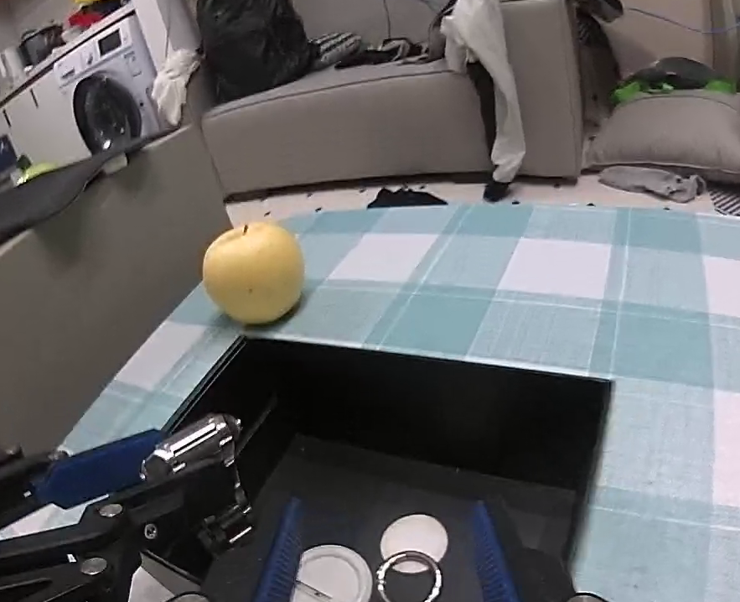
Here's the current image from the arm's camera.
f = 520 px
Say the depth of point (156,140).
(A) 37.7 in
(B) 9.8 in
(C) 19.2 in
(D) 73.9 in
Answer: (C)
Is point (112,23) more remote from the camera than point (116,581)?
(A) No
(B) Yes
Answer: (B)
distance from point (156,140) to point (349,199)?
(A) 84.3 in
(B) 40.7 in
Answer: (B)
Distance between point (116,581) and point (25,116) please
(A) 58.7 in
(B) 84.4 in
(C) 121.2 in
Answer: (C)
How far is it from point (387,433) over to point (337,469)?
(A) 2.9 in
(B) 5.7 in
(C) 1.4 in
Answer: (C)
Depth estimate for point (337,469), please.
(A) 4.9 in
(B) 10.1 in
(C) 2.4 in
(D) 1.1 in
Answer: (B)
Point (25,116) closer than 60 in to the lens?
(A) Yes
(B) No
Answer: (B)
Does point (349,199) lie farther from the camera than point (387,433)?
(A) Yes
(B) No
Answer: (A)
